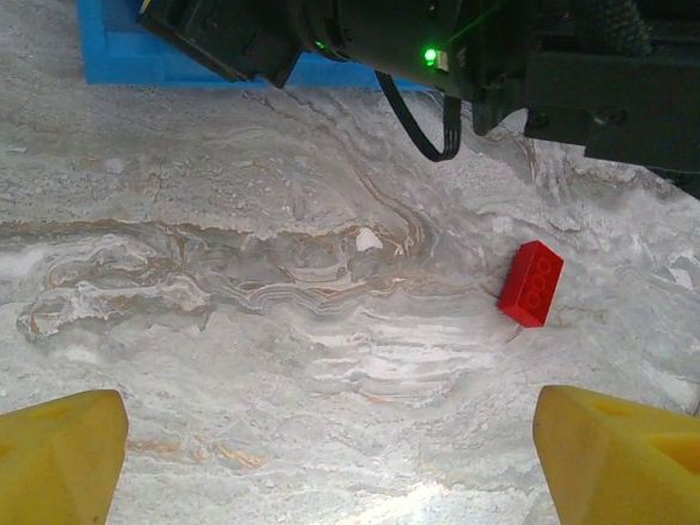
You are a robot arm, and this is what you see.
Q: If the gripper slid straight sideways into the small red plastic brick at (536, 272), which side of the small red plastic brick at (536, 272), as the camera sees it, would not take the hit, right or left?
A: right
Q: Which thirds line could the blue bin at (121, 55) reach without crossing the centre of the frame: left or right?
A: left
